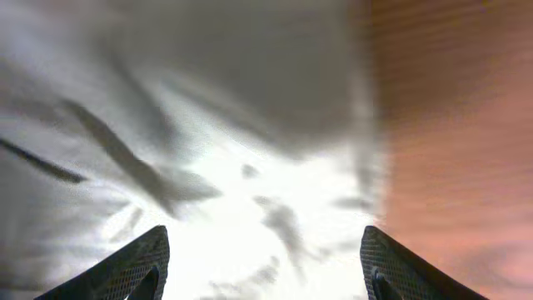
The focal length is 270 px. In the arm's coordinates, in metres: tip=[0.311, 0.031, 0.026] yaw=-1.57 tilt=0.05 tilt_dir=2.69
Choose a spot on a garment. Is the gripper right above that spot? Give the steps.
Garment: at (187, 111)
Spot straight below the gripper: (266, 183)
Error right in the image ≈ -0.033 m
Error up in the image ≈ 0.036 m
Image right, in the arm's axes = (cos(yaw), sin(yaw)) = (cos(-1.57), sin(-1.57)) = (0.001, -1.000)
Image up, in the arm's axes = (-sin(yaw), cos(yaw)) = (1.000, 0.001)
Move = error right · image right + error up · image up = -0.033 · (0.001, -1.000) + 0.036 · (1.000, 0.001) = (0.036, 0.033) m
Target = tip + move = (0.311, 0.031) + (0.036, 0.033) = (0.347, 0.064) m
Length of the move = √(0.036² + 0.033²) = 0.049 m
Lined up (within 0.02 m)? 0.049 ≥ 0.02, so no
